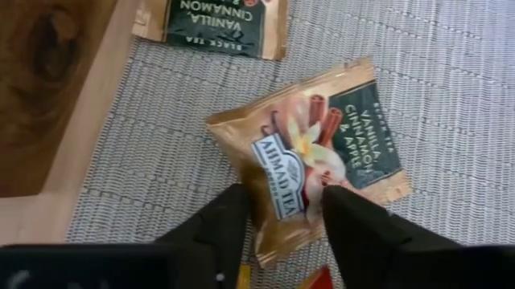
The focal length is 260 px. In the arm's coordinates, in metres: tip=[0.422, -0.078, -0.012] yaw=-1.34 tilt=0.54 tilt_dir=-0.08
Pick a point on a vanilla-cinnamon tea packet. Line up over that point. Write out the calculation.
Vanilla-cinnamon tea packet: at (310, 152)
Where the gripper would land: (283, 189)
Offset right in the image ≈ 0.009 m
Offset up in the image ≈ 0.015 m
Image right, in the arm's axes = (cos(yaw), sin(yaw)) = (cos(-1.34), sin(-1.34)) = (0.229, -0.973)
Image up, in the arm's axes = (-sin(yaw), cos(yaw)) = (0.973, 0.229)
Move = offset right × image right + offset up × image up = 0.009 × (0.229, -0.973) + 0.015 × (0.973, 0.229) = (0.017, -0.005) m
New position = tip + move = (0.422, -0.078) + (0.017, -0.005) = (0.439, -0.083) m
Distance to move = √(0.017² + (-0.005)²) = 0.018 m
Already lined up (within 0.02 m)? 0.018 < 0.02, so yes
